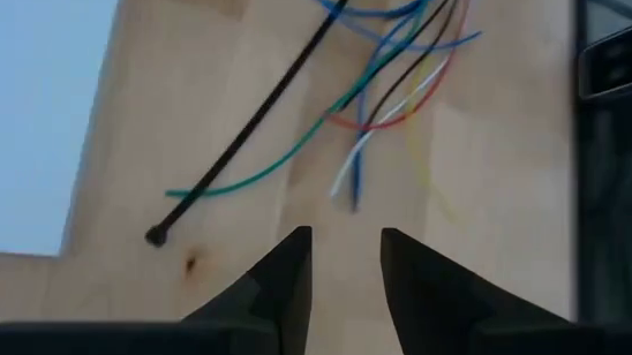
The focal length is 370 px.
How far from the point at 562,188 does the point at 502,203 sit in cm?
6.1

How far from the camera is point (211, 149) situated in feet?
0.618

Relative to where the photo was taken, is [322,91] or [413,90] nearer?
[322,91]

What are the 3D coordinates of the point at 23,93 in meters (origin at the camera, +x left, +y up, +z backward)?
(0.126, 0.036, -0.158)

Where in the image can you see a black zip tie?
(253, 128)

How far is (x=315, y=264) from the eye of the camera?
0.640 feet

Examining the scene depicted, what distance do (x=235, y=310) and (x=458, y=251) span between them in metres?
0.198

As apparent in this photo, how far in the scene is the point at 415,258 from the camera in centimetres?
8.3

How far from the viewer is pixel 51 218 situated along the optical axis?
0.498 feet

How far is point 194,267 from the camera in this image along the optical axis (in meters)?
0.174

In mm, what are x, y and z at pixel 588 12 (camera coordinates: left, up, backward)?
(-239, 145, -326)

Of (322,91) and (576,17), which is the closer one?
(322,91)

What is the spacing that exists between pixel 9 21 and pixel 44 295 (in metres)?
0.121

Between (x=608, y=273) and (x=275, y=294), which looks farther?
(x=608, y=273)

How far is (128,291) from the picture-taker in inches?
6.37

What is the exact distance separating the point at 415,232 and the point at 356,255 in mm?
41

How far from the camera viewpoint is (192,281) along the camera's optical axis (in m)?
0.172

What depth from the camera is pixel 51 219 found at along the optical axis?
15.2cm
